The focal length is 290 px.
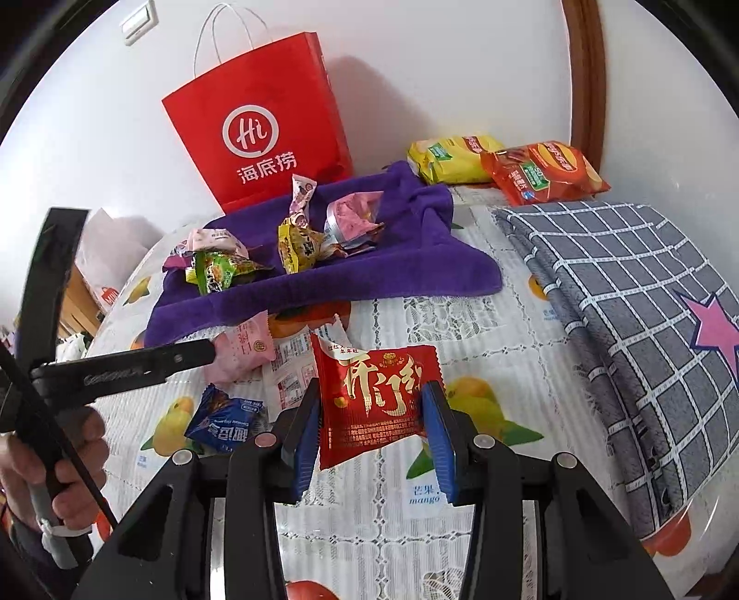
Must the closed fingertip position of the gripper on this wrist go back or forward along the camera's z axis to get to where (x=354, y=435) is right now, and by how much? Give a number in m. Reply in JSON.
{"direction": "back", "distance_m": 0.025}

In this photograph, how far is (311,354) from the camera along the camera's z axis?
0.212m

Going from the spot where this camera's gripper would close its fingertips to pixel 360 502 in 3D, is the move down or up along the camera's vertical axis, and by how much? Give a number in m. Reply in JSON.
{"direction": "down", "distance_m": 0.074}

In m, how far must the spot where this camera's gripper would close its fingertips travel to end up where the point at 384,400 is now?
0.019

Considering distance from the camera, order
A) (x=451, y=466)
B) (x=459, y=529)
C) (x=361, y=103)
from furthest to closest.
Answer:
1. (x=361, y=103)
2. (x=459, y=529)
3. (x=451, y=466)

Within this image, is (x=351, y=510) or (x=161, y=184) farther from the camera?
(x=161, y=184)

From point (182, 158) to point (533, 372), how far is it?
66.6 cm

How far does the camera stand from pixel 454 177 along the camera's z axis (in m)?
0.366

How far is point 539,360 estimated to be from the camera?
180mm

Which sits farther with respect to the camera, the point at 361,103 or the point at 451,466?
the point at 361,103

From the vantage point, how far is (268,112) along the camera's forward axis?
0.285m

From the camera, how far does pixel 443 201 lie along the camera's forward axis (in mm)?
272

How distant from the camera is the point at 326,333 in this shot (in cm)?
22.3

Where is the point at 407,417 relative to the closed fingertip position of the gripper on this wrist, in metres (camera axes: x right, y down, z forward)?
(0.012, 0.005, -0.019)

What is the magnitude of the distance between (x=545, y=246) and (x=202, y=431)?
0.318 m

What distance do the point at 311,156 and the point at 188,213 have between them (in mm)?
372

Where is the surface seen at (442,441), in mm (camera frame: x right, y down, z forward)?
(21, 40, 80)

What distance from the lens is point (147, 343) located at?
25.8 centimetres

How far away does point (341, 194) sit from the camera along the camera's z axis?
1.231 feet

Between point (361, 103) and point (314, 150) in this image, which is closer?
point (314, 150)

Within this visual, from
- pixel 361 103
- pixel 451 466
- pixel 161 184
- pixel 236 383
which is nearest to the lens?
pixel 451 466

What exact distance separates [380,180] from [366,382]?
1.089 ft

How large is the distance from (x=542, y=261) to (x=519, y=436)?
15.2 cm

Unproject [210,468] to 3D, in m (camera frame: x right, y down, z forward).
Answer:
(-0.049, 0.046, 0.065)

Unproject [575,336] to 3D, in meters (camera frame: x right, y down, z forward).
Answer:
(0.149, 0.016, 0.173)

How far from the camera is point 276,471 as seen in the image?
68mm

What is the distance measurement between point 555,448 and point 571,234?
204 millimetres
